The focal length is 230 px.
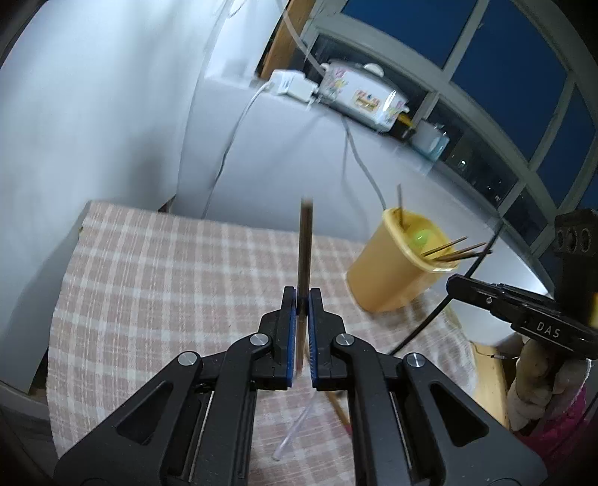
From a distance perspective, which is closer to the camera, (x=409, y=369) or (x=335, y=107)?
(x=409, y=369)

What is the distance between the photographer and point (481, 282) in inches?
5.65

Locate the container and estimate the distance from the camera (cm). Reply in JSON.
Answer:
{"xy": [392, 280], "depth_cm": 29.3}

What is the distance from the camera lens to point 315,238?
1.400ft

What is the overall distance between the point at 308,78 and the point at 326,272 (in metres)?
1.05

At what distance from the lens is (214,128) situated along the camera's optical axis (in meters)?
0.44

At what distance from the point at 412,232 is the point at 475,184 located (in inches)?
47.89

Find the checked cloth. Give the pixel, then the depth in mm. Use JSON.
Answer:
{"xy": [168, 284], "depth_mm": 243}

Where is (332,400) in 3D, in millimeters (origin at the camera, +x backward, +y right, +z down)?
(-218, 38, 193)

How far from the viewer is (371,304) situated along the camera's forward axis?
0.33 meters

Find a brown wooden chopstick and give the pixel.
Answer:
(305, 239)

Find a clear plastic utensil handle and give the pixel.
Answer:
[295,430]

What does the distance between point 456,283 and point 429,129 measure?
37.37 inches

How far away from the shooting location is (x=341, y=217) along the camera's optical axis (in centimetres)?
52.6

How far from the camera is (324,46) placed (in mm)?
851

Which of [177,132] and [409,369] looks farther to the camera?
[177,132]

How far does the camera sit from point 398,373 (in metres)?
0.07

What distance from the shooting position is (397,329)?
0.34 metres

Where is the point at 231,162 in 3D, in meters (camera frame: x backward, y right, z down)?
(-0.483, -0.153, -0.165)

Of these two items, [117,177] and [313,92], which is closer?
[117,177]

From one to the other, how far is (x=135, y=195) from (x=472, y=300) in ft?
1.74
